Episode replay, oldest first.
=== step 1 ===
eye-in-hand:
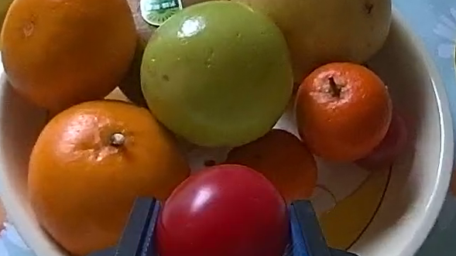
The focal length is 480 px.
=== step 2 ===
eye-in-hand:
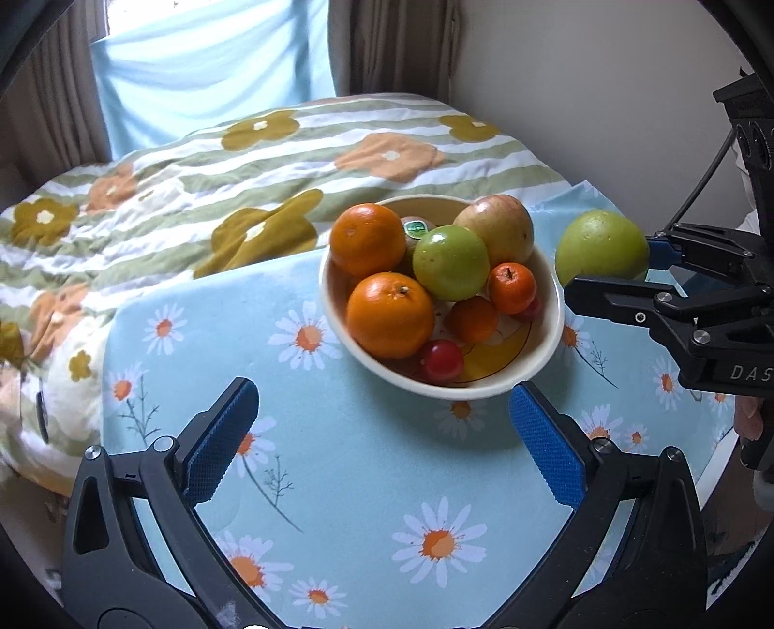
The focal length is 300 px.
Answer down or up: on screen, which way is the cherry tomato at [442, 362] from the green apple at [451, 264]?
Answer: down
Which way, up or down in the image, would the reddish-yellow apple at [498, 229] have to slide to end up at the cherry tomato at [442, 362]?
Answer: down
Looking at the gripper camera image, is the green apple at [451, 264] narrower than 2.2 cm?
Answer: no
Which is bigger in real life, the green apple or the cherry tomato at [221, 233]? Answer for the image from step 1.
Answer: the green apple
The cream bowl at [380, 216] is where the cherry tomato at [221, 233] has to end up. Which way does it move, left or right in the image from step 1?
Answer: right
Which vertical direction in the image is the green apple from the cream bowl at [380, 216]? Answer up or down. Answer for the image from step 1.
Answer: up
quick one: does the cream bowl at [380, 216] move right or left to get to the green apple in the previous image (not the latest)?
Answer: left
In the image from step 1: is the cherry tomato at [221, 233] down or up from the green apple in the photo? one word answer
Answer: down
